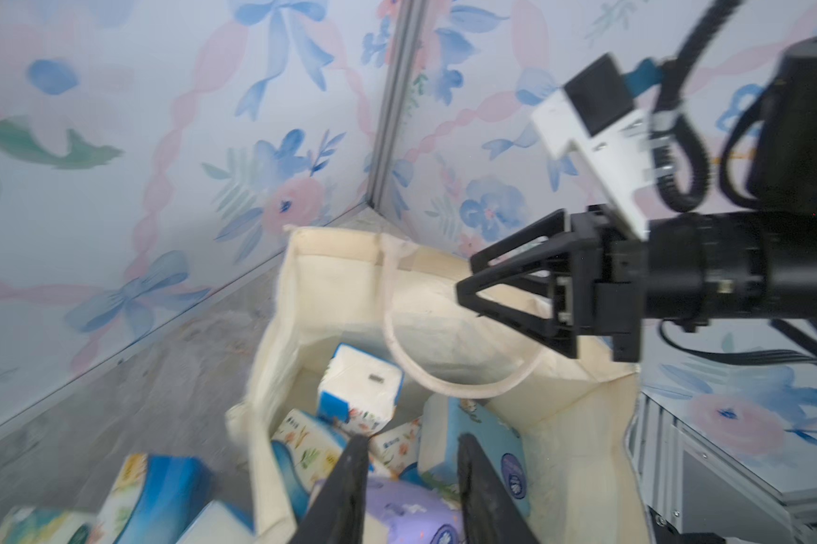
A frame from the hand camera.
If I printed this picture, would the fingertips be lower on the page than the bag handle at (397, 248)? Yes.
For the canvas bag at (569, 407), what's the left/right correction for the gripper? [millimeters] Roughly 172 mm right for the canvas bag at (569, 407).
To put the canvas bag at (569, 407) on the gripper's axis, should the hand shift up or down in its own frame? In gripper coordinates, pointing straight at the canvas bag at (569, 407) requires the gripper to move down.
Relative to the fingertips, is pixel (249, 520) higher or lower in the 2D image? In the 2D image, pixel (249, 520) appears lower than the fingertips.
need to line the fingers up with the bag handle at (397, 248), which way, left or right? Going by the photo, left.
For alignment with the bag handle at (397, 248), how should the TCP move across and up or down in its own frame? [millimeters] Aligning the claw with the bag handle at (397, 248) in the gripper frame takes 17 mm left and 41 mm down.
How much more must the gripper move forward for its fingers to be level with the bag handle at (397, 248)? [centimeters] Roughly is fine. Approximately 23 cm.
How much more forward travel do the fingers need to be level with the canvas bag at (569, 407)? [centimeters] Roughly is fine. Approx. 18 cm.
